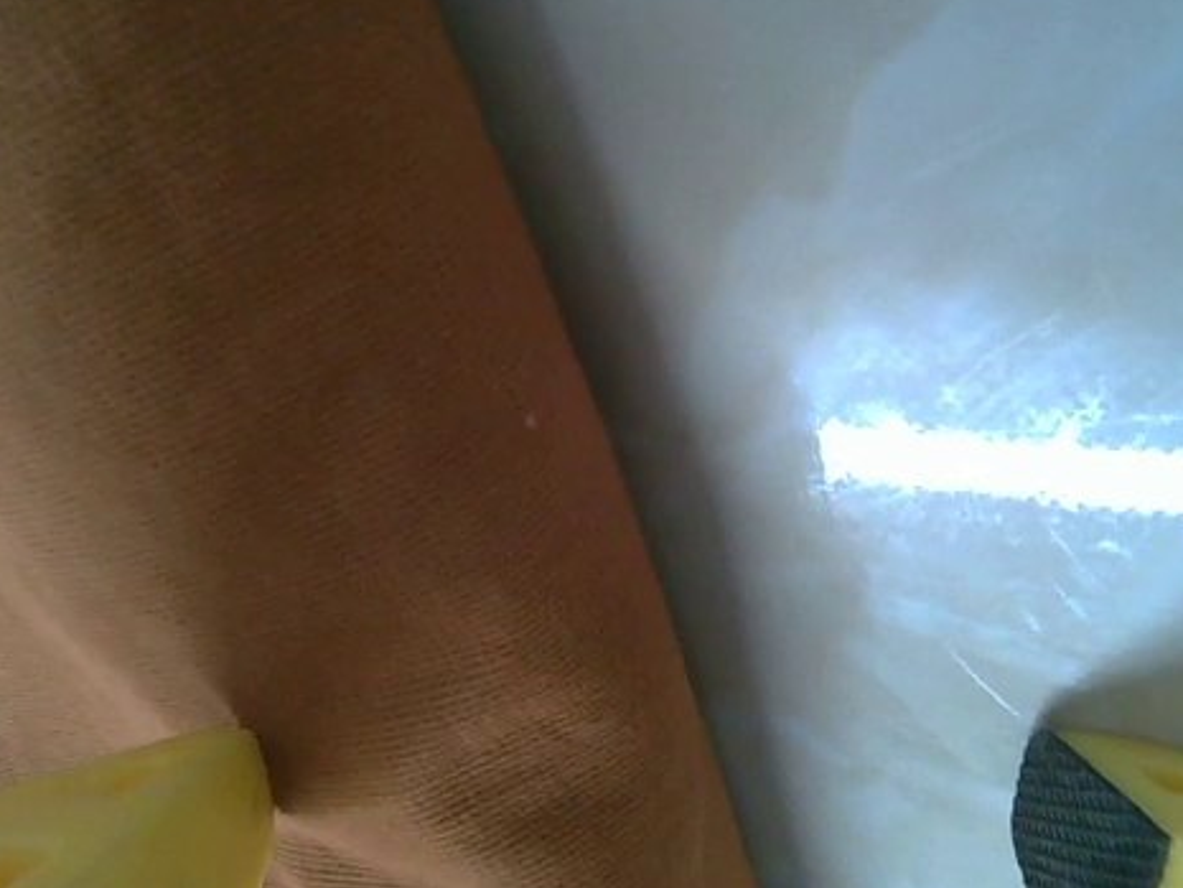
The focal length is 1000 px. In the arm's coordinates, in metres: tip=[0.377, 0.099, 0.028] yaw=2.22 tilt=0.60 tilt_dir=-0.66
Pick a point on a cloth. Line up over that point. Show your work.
Cloth: at (217, 433)
Going straight down, the gripper lands at: (675, 745)
Error right in the picture ~ -0.035 m
Error up in the picture ~ 0.033 m
Picture right, in the arm's axes = (cos(yaw), sin(yaw)) = (cos(2.22), sin(2.22)) = (-0.605, 0.797)
Picture up, in the arm's axes = (-sin(yaw), cos(yaw)) = (-0.797, -0.605)
Move = error right * picture right + error up * picture up = -0.035 * (-0.605, 0.797) + 0.033 * (-0.797, -0.605) = (-0.005, -0.048) m
Goal = tip + move = (0.377, 0.099) + (-0.005, -0.048) = (0.372, 0.051) m
Length of the move = sqrt((-0.005)**2 + (-0.048)**2) = 0.048 m
Lined up before the move (within 0.02 m)? 0.048 >= 0.02, so no
